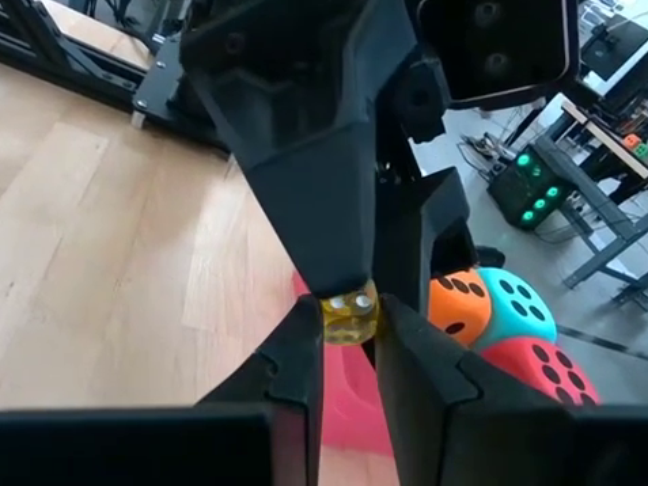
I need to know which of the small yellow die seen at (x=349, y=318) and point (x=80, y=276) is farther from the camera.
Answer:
Point (x=80, y=276)
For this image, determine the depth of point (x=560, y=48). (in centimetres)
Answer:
14.9cm
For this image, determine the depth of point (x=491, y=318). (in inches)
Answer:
15.2in
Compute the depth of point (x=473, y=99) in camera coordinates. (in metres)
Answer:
0.171m
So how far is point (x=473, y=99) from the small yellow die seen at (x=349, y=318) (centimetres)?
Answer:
11.2cm
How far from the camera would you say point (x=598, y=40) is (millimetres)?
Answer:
3508mm
